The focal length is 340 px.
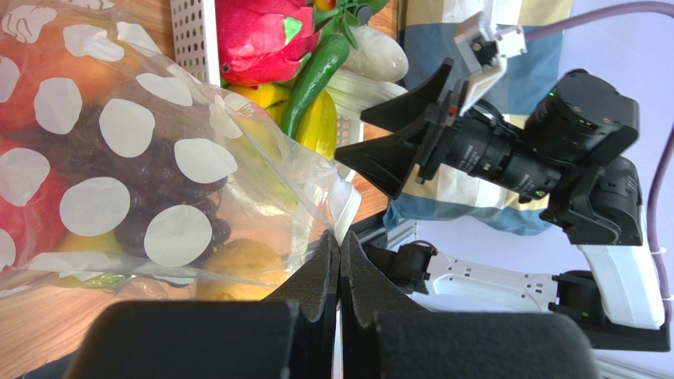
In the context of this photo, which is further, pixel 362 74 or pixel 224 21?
pixel 362 74

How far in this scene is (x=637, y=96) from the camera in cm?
61.4

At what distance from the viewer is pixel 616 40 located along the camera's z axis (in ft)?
2.01

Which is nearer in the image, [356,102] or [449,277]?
[356,102]

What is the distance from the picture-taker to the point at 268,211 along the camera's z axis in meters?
0.14

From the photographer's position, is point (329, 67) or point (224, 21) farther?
point (329, 67)

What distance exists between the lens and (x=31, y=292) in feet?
0.83

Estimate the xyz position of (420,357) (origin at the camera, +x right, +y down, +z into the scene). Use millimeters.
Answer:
(7, 14, 30)

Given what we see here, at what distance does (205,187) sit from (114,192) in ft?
0.14

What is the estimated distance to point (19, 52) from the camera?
0.17 metres

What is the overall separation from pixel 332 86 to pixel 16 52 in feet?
0.95

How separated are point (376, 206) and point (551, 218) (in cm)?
43.3

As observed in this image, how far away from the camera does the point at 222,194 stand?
0.14 m

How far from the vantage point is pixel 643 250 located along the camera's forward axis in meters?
0.34

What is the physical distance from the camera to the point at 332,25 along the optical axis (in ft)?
1.19

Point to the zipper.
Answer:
(345, 207)

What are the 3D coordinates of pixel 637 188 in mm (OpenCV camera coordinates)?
(278, -4, 317)

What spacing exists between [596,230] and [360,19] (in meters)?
0.32
